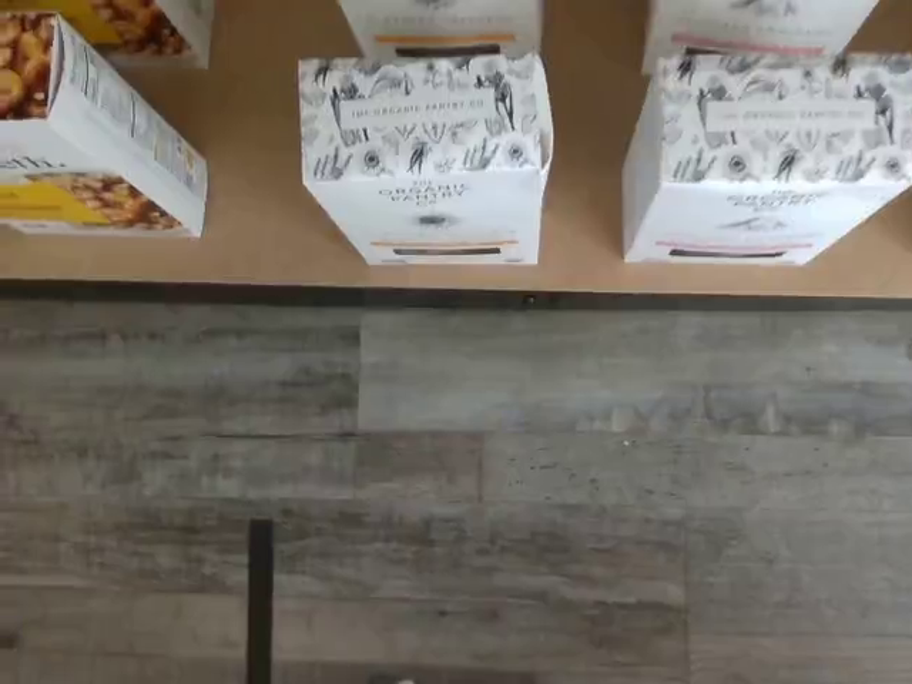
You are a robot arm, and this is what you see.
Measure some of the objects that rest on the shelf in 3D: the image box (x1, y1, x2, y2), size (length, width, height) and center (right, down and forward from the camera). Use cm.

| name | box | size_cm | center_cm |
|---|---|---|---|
| white patterned box | [299, 54, 553, 265] | [12.1, 6.3, 19.2] | [-0.9, -9.3, 51.1] |

